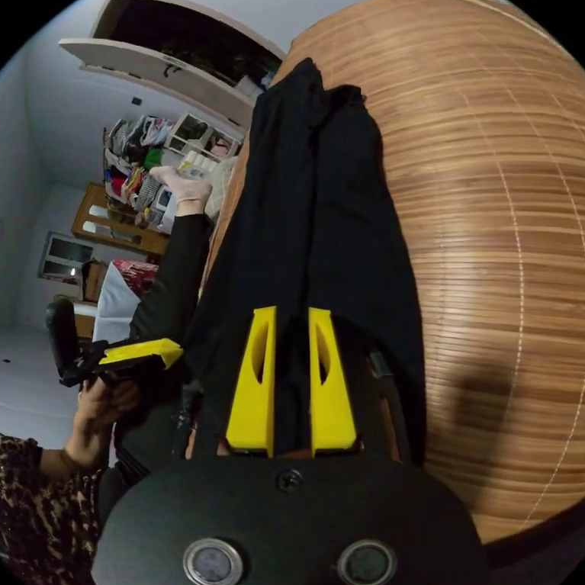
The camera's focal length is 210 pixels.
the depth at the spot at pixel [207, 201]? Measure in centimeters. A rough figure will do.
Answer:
Estimated at 67 centimeters.
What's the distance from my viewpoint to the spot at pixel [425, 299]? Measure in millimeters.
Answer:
The depth is 146 millimeters.
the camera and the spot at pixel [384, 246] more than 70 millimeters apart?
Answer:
Yes
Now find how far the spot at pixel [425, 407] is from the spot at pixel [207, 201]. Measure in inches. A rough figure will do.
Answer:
Looks like 31 inches.
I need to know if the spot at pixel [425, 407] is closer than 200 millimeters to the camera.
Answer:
Yes
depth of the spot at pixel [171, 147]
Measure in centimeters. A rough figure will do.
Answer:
Estimated at 176 centimeters.
